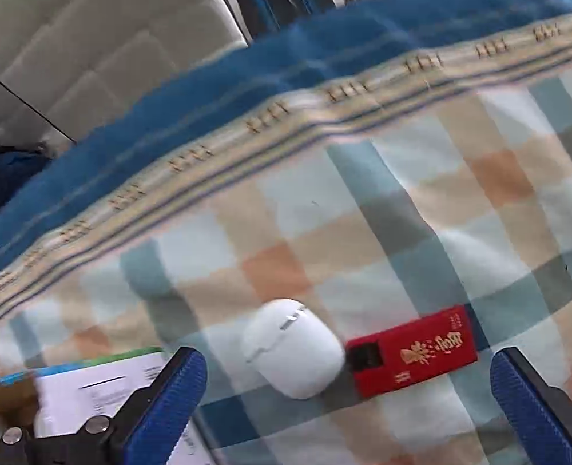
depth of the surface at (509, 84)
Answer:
Relative to the camera, the surface at (509, 84) sits at a depth of 6.8 in.
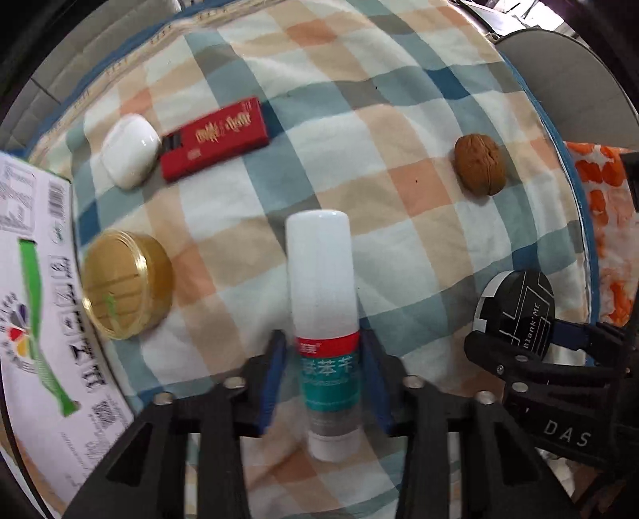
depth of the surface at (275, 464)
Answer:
Relative to the camera, the surface at (275, 464) sits at a depth of 4.7 in.
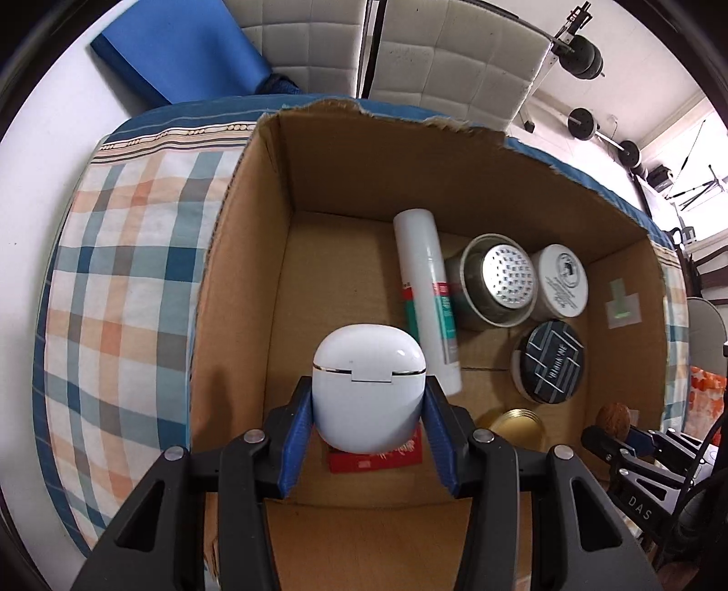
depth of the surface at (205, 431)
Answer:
Relative to the camera, the surface at (205, 431) sits at a depth of 3.6 in.
